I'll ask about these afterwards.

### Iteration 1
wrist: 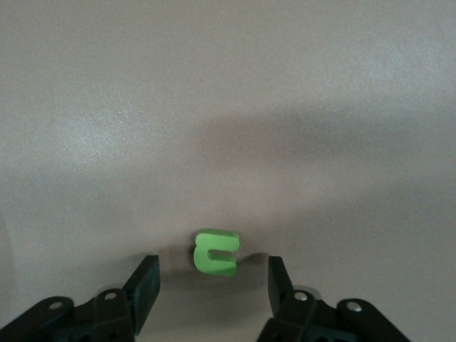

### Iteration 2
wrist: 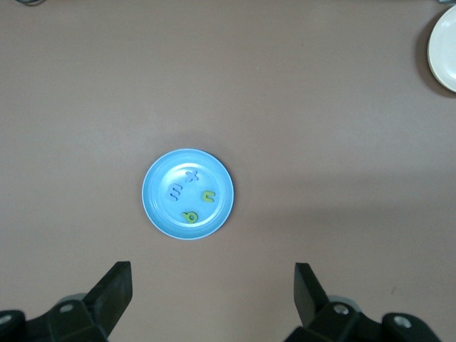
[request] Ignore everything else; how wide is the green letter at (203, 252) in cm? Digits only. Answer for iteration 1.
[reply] 2.3
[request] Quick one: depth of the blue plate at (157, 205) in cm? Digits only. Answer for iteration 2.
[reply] 61.5
